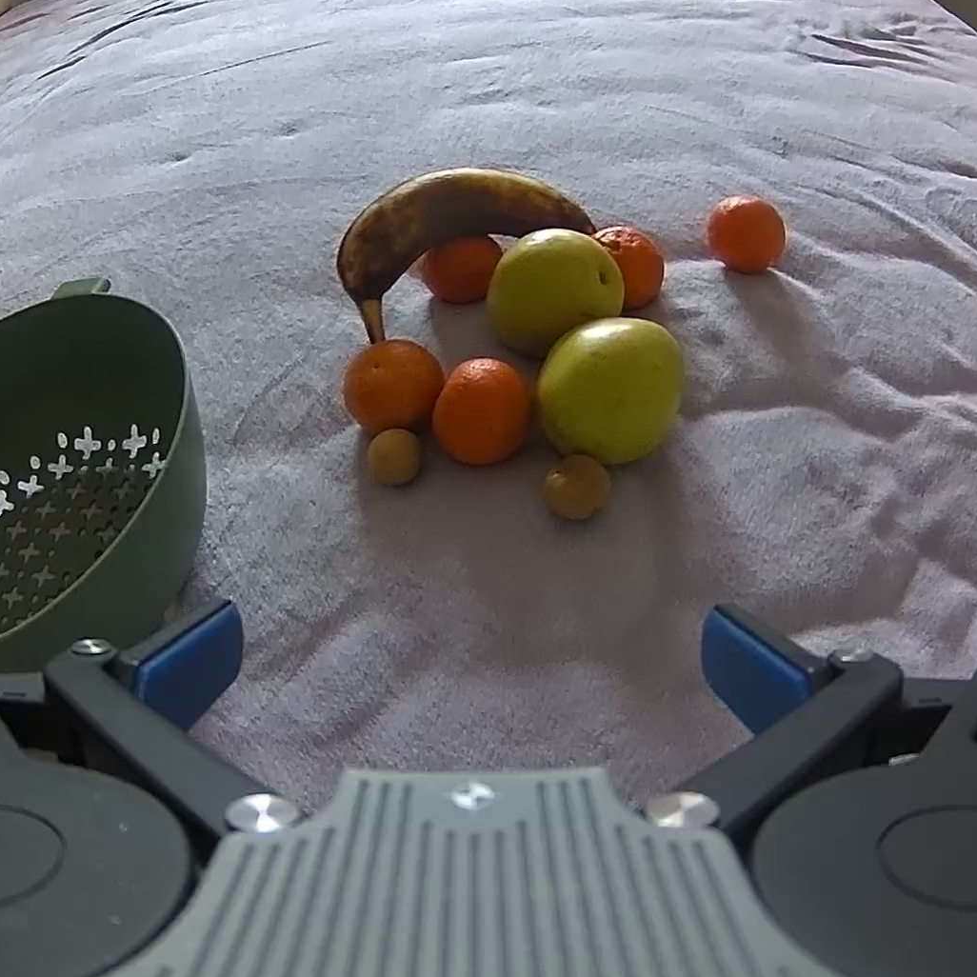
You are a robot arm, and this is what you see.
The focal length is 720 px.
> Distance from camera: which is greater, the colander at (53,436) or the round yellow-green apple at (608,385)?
The colander.
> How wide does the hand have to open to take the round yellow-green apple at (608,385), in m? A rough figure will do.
0.06 m.
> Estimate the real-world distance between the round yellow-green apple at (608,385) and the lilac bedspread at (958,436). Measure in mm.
194 mm.
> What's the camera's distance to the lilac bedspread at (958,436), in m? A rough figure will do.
0.30 m.
